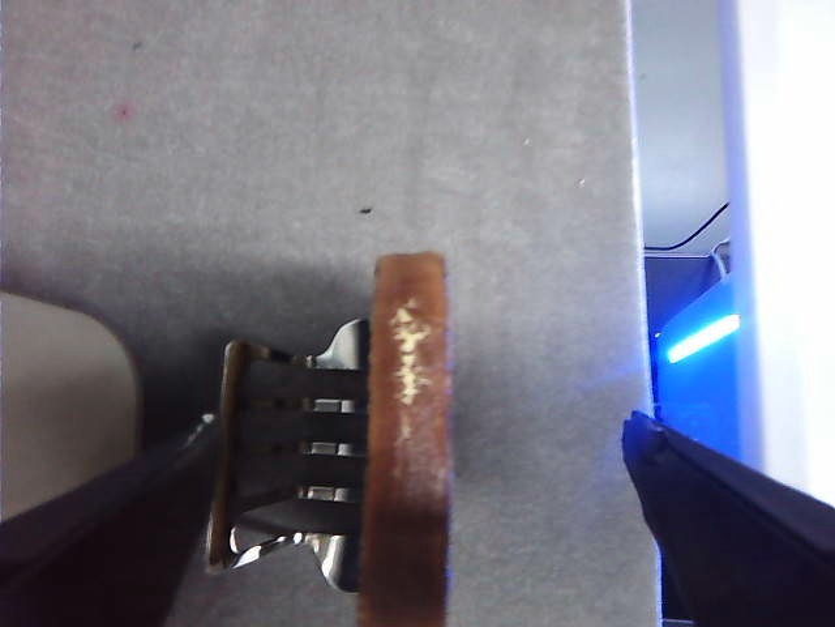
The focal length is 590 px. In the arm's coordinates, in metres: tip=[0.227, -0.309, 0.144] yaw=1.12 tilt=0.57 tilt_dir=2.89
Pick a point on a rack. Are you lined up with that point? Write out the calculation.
Rack: pixel (281, 457)
Spot straight below the gripper: (426, 434)
Error right in the picture ≈ -0.081 m
Error up in the picture ≈ -0.010 m
Picture right, in the arm's axes = (cos(yaw), sin(yaw)) = (cos(1.12), sin(1.12)) = (0.436, 0.900)
Picture up, in the arm's axes = (-sin(yaw), cos(yaw)) = (-0.900, 0.436)
Move = error right × picture right + error up × picture up = -0.081 × (0.436, 0.900) + (-0.010) × (-0.900, 0.436) = (-0.026, -0.077) m
Goal = tip + move = (0.227, -0.309) + (-0.026, -0.077) = (0.201, -0.386) m
Length of the move = √((-0.026)² + (-0.077)²) = 0.081 m
Lined up (within 0.02 m)? 0.081 ≥ 0.02, so no
